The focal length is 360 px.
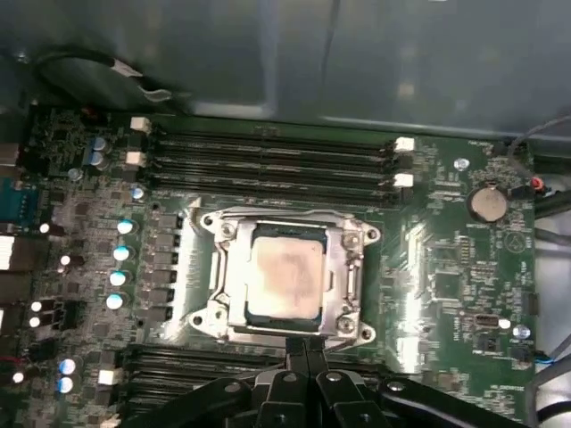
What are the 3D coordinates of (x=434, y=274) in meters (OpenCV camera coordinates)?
(0.086, 0.032, 0.201)

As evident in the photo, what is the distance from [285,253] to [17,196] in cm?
15.2

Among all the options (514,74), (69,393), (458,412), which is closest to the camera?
(458,412)

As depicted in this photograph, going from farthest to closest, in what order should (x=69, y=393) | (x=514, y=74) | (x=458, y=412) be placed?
(x=69, y=393), (x=514, y=74), (x=458, y=412)

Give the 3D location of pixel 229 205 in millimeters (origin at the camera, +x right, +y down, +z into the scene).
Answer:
(-31, -7, 205)

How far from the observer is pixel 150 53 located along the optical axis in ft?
0.528

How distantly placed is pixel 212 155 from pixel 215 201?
0.087ft

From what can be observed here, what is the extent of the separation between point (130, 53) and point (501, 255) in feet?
0.732

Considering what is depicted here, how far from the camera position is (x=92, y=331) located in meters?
0.195

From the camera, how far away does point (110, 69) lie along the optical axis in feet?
0.561

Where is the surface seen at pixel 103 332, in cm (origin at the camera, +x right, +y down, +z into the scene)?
(-10.0, 6.3, 19.5)

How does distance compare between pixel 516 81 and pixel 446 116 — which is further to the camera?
pixel 446 116

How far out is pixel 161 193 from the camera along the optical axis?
0.675 ft

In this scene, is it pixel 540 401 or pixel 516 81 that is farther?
pixel 540 401

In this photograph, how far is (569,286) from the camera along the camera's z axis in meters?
0.214

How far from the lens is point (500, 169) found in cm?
21.0

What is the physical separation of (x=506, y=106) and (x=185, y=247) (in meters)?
0.184

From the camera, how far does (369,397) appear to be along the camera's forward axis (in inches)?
4.22

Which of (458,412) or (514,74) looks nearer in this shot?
(458,412)

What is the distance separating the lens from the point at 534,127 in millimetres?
195

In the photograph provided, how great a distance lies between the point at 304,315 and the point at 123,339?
0.333 ft

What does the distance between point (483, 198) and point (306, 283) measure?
0.113 m

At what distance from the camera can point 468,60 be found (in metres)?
0.141
